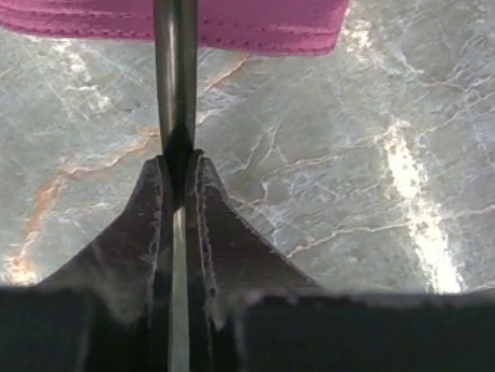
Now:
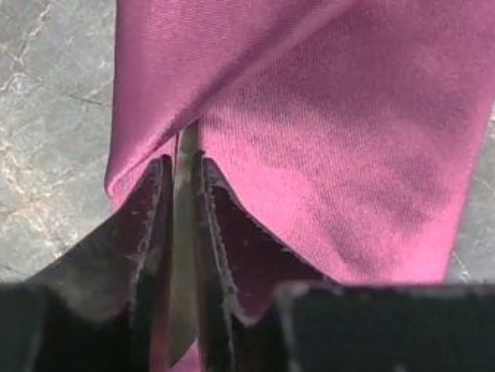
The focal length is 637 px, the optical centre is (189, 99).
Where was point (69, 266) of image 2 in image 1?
on the gripper
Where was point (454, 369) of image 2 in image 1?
on the gripper
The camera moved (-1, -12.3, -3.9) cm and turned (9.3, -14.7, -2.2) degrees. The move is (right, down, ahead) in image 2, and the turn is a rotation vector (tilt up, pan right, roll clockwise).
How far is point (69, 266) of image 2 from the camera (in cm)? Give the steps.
In image 1: it moves with the camera, so can't triangulate
Estimated depth ≈ 8.5 cm
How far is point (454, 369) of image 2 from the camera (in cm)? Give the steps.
In image 1: it moves with the camera, so can't triangulate
Estimated depth ≈ 3.2 cm
